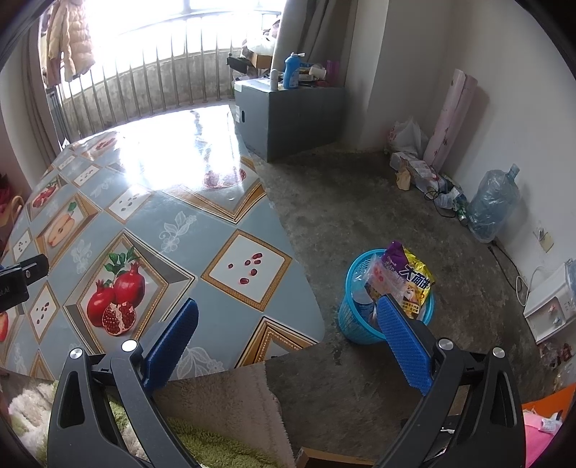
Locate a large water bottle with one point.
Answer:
(493, 205)

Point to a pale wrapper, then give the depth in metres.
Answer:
[383,275], 0.483 metres

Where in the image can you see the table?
(180, 223)

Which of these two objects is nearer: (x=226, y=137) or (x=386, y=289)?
(x=226, y=137)

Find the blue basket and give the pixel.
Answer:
(351, 324)

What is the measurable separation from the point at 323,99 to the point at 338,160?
1.237 feet

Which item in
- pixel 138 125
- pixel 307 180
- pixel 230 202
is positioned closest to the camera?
pixel 230 202

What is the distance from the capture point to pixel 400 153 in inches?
46.55

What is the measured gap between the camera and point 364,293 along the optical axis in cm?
48.5

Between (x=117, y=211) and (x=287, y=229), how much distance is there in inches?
26.64

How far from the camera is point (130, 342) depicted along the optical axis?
2.53 inches

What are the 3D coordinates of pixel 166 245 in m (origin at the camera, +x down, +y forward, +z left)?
(0.008, 0.217, 0.129)

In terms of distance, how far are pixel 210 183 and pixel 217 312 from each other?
0.596 feet

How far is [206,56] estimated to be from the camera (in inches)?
60.59

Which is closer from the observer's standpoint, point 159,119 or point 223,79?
point 159,119

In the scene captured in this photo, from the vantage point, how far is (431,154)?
45.60 inches

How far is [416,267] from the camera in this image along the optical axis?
51.2cm

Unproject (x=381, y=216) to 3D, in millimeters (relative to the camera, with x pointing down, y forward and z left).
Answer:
(-97, 957, -442)

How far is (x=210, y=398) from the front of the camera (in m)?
0.15

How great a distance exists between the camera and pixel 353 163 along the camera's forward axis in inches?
48.31

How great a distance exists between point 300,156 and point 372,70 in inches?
27.62
